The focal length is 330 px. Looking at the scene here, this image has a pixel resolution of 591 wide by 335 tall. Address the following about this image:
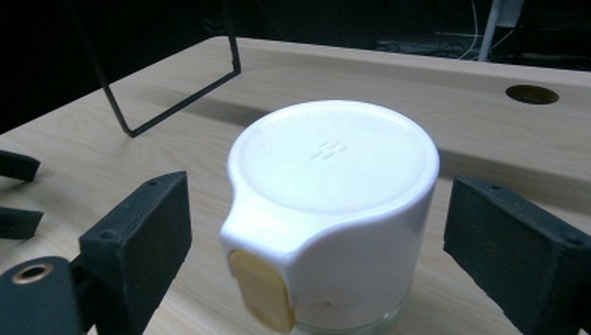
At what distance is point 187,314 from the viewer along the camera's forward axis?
0.602ft

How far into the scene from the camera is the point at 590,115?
31.2 centimetres

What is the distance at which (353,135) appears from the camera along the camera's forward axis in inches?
4.02

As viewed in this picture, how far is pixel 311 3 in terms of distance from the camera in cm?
166.4

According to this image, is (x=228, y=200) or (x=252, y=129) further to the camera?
(x=228, y=200)

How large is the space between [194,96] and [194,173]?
0.161m

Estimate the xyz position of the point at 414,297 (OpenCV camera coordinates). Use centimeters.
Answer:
(6.5, 7.1, 18.1)

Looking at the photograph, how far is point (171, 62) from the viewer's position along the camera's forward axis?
52.6 cm

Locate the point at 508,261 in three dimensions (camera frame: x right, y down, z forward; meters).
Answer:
(0.050, 0.022, 0.078)

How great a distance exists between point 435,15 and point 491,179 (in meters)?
2.299

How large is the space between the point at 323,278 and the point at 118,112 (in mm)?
323

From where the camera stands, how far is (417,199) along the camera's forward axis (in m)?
0.079

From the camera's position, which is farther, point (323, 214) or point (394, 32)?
point (394, 32)

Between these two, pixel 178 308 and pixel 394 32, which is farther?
pixel 394 32

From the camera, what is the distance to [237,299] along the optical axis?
0.620 feet

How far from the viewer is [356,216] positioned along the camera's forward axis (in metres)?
0.075

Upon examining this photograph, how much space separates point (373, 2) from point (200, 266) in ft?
7.394
